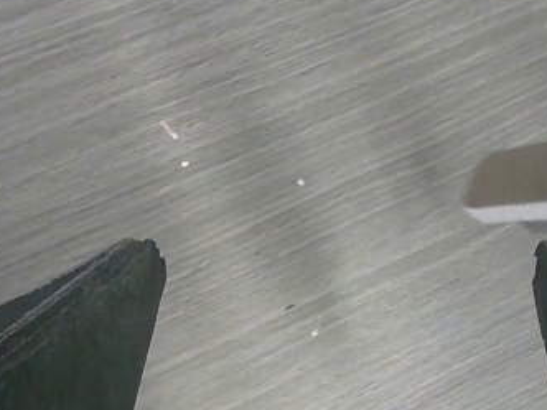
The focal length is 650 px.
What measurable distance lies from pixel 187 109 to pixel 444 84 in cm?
12.8

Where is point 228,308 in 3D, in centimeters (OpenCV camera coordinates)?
(-2.0, 4.9, 31.3)

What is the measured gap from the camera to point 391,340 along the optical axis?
0.315 metres

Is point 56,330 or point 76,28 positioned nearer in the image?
point 56,330

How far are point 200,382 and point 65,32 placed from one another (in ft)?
0.576

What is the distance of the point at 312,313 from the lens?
0.314 metres

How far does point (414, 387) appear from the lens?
31.5cm

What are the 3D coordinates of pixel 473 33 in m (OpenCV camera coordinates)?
(0.104, -0.089, 0.322)

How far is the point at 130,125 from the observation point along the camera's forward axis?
0.313 m

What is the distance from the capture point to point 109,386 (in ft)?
0.410

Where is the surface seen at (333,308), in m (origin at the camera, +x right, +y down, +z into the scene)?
(0.030, 0.050, 0.315)

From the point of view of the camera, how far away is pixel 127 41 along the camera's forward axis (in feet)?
1.032

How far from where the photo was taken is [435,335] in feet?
1.038

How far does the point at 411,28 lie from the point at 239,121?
0.325 feet

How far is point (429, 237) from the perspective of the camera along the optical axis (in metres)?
0.318

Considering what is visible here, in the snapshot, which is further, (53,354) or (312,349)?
(312,349)

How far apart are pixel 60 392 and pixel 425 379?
9.56 inches

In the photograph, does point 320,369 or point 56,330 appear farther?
point 320,369

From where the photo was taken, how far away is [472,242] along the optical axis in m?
0.319

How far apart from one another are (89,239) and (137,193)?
30 mm

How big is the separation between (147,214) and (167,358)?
6.7cm
